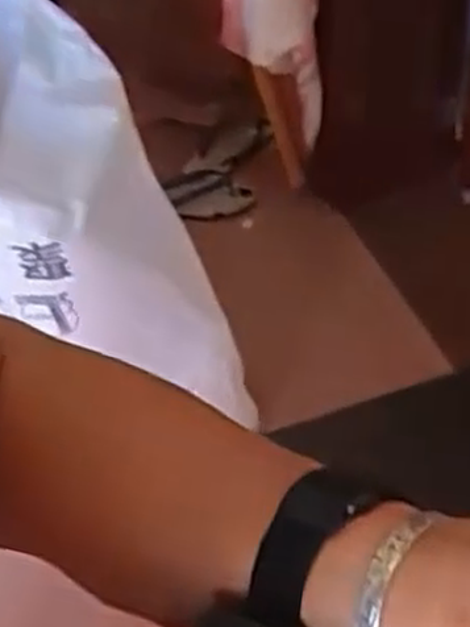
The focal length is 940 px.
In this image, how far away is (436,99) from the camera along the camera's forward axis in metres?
1.655

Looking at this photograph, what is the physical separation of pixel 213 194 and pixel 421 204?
40.1 cm

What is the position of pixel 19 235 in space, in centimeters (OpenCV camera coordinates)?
(-22.0, -8.1, 96.4)

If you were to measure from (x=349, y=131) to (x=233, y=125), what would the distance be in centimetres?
23.4

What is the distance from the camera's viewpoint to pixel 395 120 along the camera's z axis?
69.46 inches

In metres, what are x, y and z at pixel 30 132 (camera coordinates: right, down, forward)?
(-0.235, -0.210, 1.081)

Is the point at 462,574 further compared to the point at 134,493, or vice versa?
the point at 134,493

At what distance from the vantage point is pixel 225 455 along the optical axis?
14.16 inches

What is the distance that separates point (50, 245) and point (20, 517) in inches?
24.65

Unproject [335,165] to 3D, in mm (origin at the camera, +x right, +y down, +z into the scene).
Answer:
(198, -293, 1823)

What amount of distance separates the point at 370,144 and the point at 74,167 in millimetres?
854

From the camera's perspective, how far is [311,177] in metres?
1.865

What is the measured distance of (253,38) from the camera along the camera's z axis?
1339 mm

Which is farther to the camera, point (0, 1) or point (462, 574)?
point (0, 1)

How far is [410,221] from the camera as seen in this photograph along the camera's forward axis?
179.7 centimetres

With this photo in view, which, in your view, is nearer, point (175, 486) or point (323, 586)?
point (323, 586)

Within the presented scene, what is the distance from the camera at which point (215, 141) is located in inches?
70.44

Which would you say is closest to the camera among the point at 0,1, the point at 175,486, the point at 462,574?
the point at 462,574

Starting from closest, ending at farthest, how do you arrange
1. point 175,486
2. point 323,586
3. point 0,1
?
point 323,586
point 175,486
point 0,1

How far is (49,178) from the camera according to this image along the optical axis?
106.7 centimetres

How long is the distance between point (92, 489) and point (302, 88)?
46.19 inches

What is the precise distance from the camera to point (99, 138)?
105.5 centimetres

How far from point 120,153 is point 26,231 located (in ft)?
0.533
